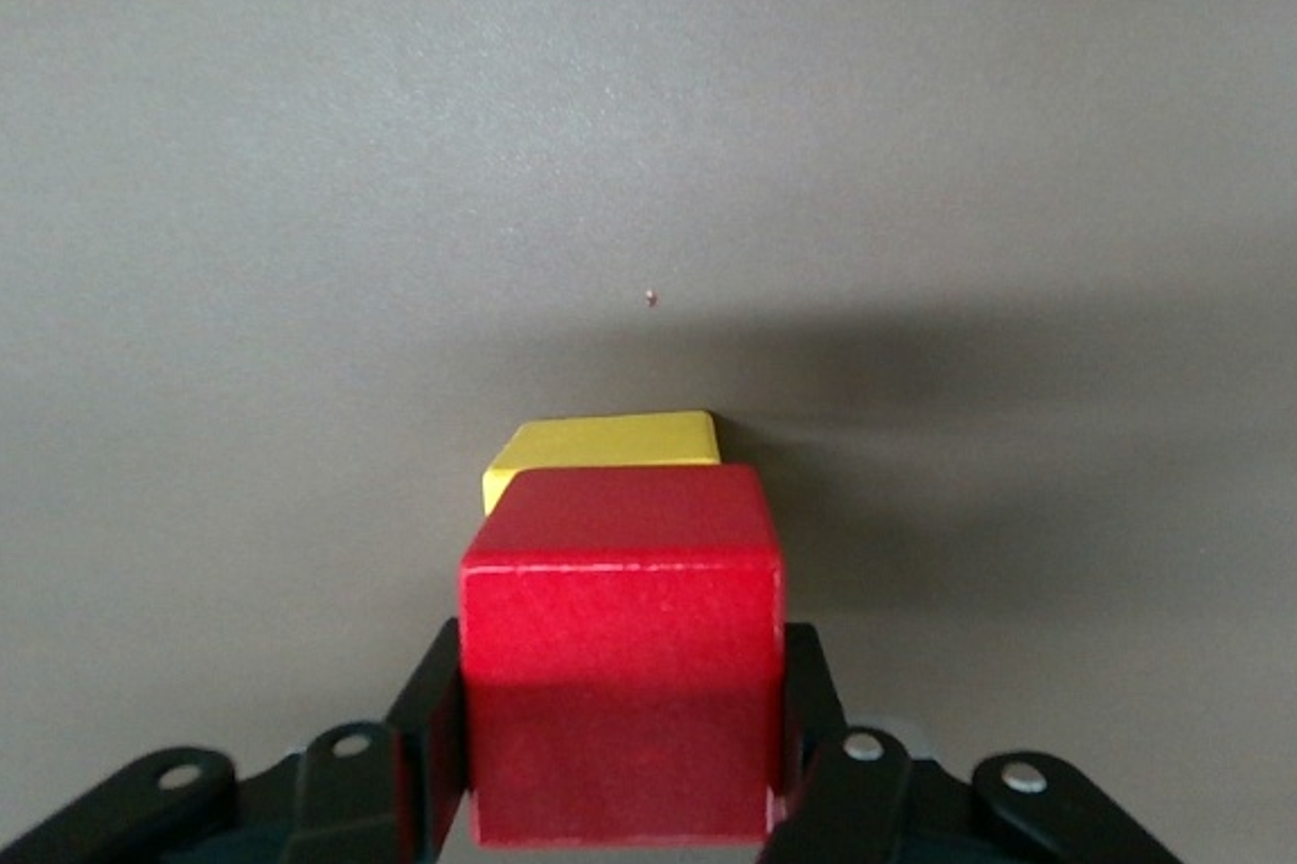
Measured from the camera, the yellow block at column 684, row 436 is 0.207 m away.
